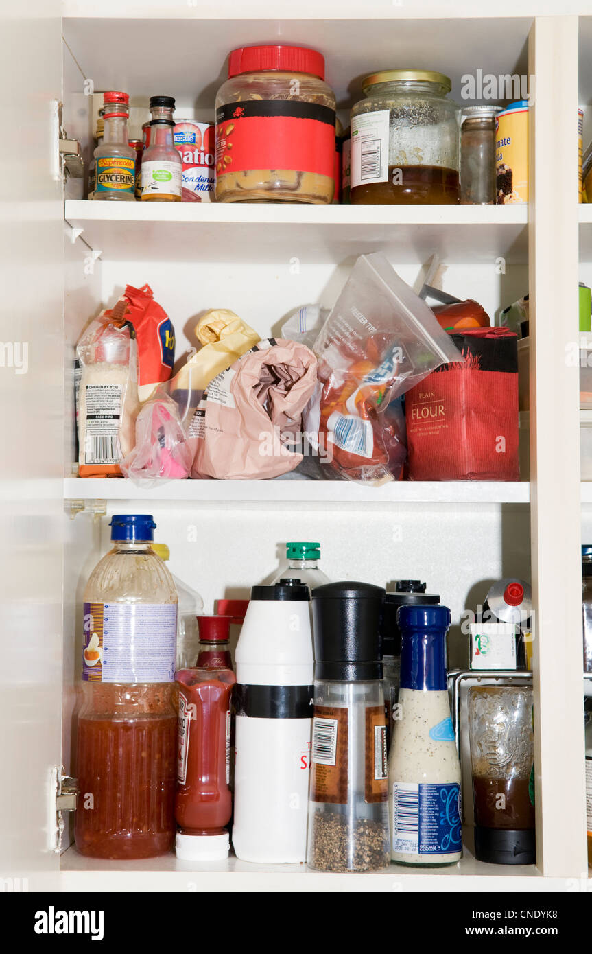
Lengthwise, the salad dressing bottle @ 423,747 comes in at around 20.0 centimeters.
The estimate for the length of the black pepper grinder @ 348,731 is 22.0 centimeters.
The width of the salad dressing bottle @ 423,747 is 5.0 centimeters.
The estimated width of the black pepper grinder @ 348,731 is 5.5 centimeters.
